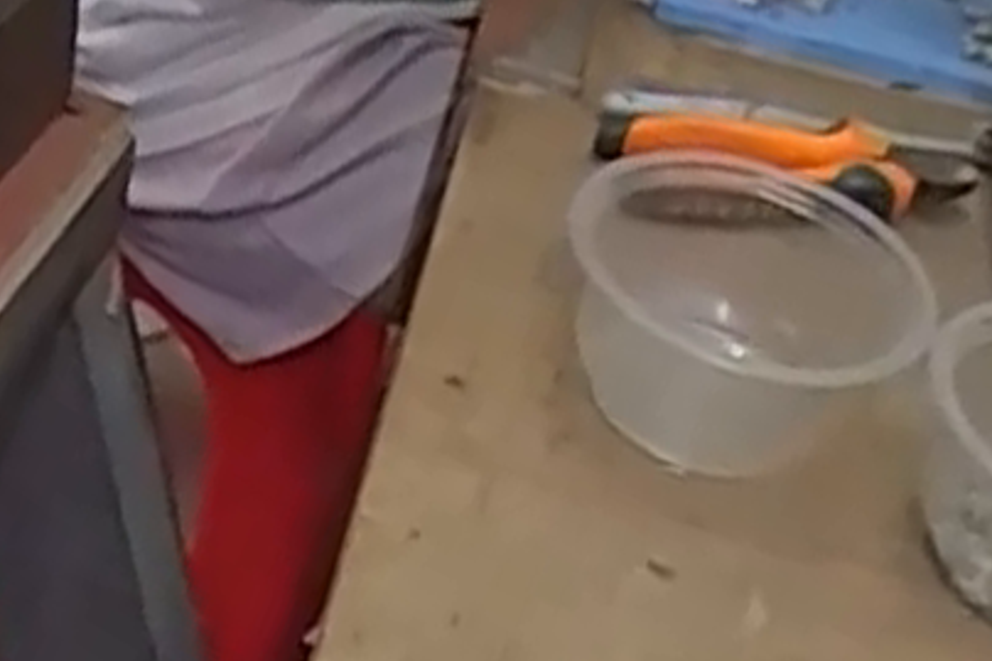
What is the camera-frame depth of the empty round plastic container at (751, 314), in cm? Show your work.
Opposite edges: (575, 314), (938, 314)
Physical size across the line of sight ≈ 12.2 cm
Apparent size = 938 − 575 = 363 px
Focal length ≈ 1800 px
Depth = focal length × physical size / apparent size = 1800 × 12.2 / 363 = 60.5 cm
